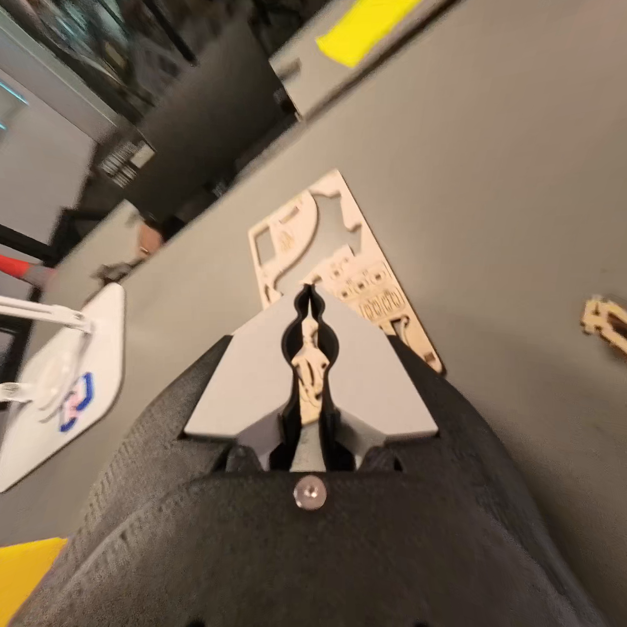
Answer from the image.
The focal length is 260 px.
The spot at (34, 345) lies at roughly 15.7 in from the camera.
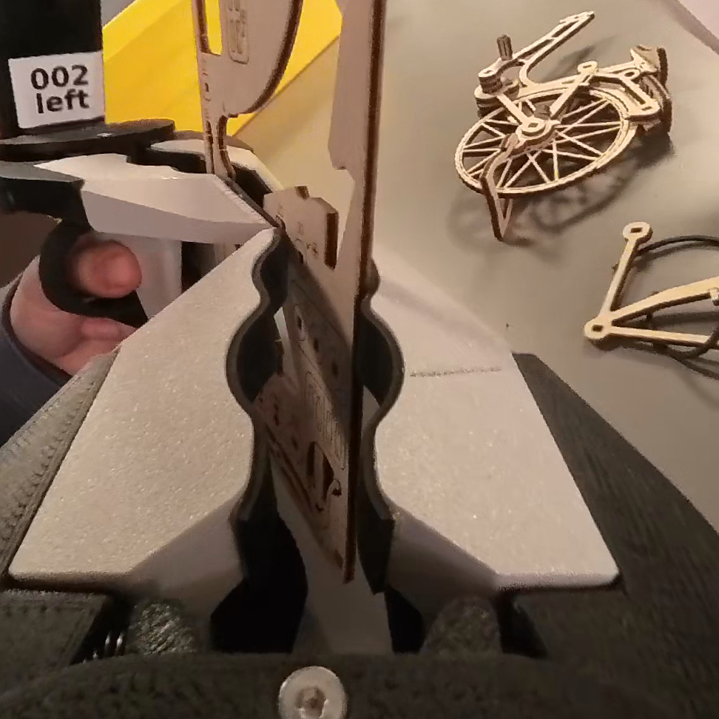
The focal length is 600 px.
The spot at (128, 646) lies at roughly 2.5 in from the camera.
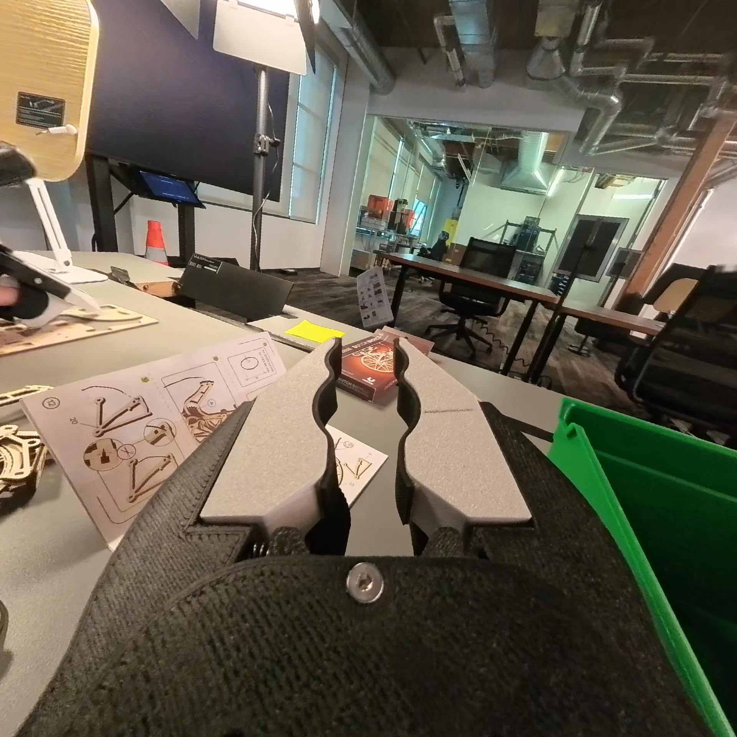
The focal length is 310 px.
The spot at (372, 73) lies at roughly 157.8 in from the camera.
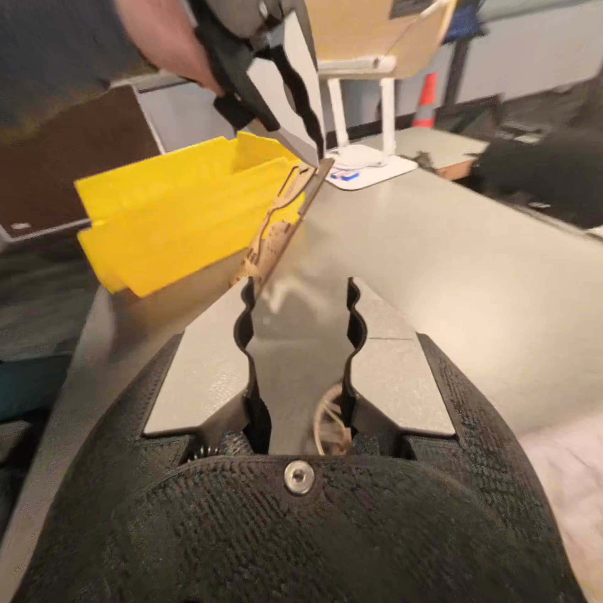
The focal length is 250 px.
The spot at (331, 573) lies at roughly 1.5 in from the camera.
